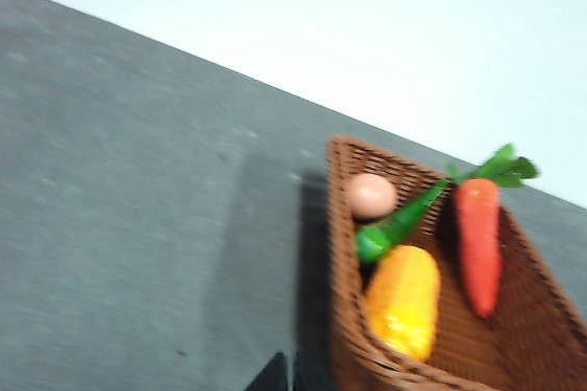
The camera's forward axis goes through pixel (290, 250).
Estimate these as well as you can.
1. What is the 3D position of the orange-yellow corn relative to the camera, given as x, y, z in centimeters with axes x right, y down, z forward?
(6.7, 3.0, 28.2)
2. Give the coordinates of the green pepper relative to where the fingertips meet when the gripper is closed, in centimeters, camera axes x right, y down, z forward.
(9.1, -5.3, 28.9)
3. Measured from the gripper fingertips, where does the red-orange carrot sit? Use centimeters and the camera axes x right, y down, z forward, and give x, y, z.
(16.6, -3.6, 30.0)
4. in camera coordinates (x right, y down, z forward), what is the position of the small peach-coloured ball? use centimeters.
(7.1, -5.1, 43.1)
